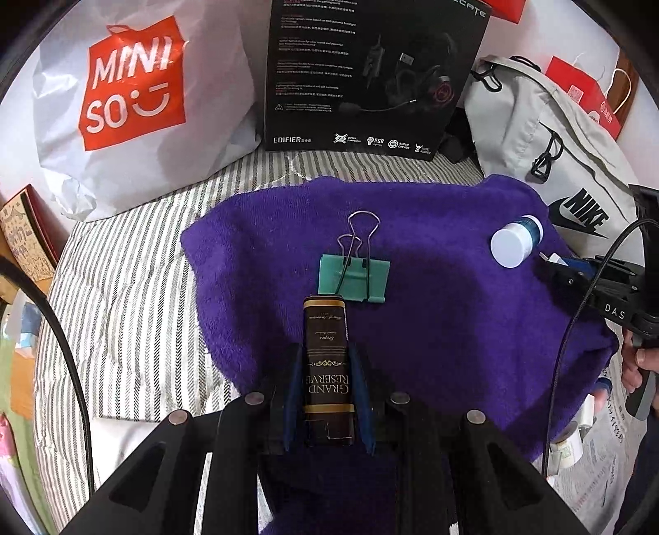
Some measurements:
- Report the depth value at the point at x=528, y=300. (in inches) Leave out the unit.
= 6.9
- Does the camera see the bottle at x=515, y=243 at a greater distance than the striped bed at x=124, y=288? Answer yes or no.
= Yes
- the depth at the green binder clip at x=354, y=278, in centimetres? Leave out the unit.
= 14.8
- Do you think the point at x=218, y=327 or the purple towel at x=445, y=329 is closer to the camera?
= point at x=218, y=327
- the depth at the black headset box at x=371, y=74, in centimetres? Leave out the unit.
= 17.6
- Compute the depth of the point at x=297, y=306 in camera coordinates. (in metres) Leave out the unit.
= 0.148
